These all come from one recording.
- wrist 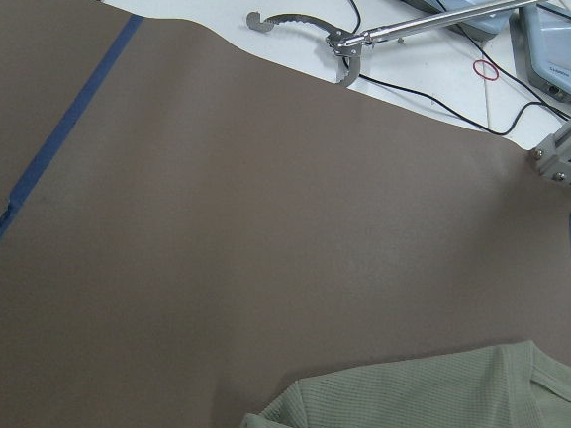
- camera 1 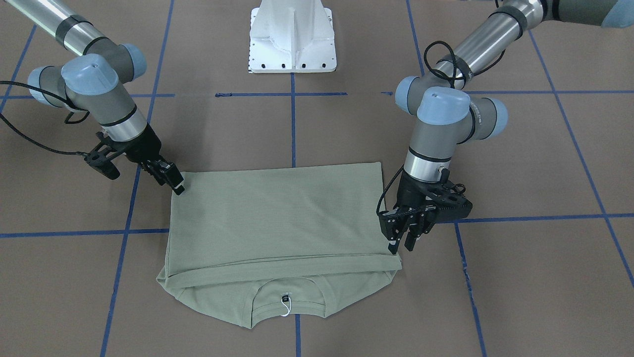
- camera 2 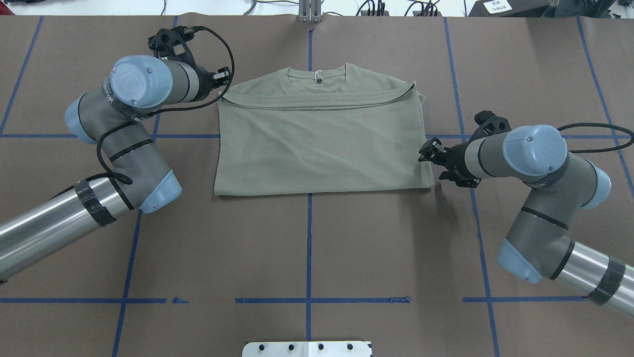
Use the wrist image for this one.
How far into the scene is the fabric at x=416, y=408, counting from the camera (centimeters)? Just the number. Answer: 26.7
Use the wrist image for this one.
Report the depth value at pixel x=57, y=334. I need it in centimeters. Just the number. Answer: 24.0
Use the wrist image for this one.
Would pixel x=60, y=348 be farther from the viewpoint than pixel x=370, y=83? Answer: No
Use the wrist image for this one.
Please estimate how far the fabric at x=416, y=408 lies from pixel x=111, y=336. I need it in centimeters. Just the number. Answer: 17.8
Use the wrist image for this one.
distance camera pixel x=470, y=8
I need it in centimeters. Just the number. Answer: 66.6
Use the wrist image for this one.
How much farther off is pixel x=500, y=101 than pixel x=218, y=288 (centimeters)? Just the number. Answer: 37.4
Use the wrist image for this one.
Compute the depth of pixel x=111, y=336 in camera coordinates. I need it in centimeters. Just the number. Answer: 24.6
